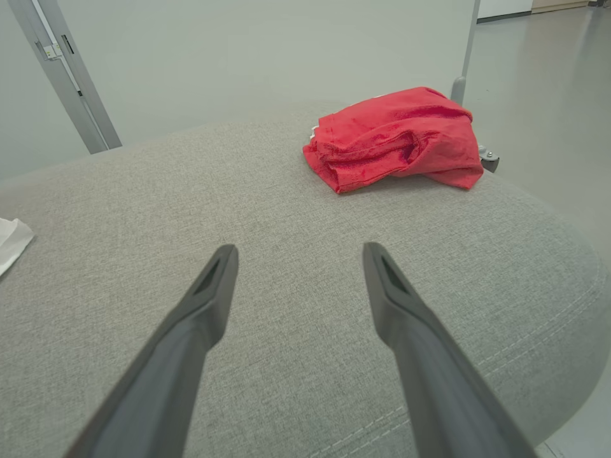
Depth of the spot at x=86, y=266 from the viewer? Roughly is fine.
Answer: around 24cm
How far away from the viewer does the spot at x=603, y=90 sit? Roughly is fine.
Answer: around 189cm
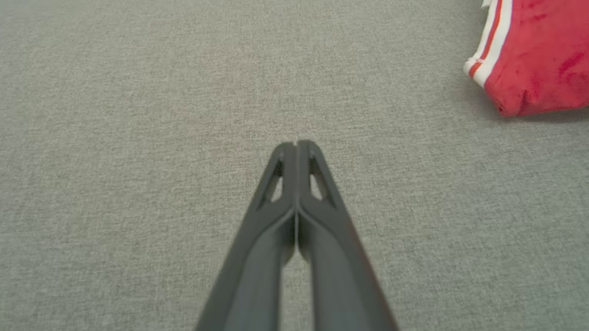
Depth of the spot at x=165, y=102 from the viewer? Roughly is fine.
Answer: around 24cm
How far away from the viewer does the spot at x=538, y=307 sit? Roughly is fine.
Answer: around 16cm
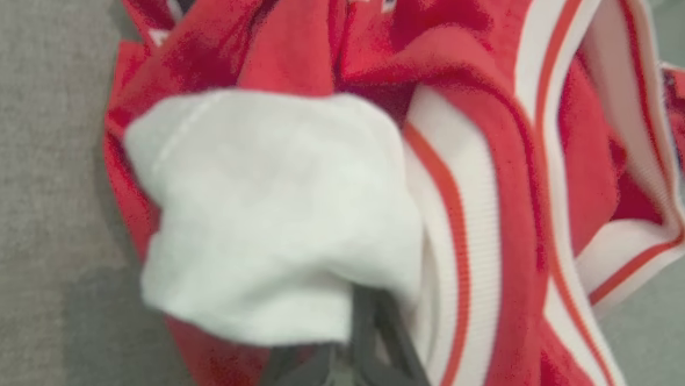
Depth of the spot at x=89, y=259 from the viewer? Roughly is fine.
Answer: around 12cm
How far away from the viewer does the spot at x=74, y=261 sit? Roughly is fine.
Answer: around 12cm
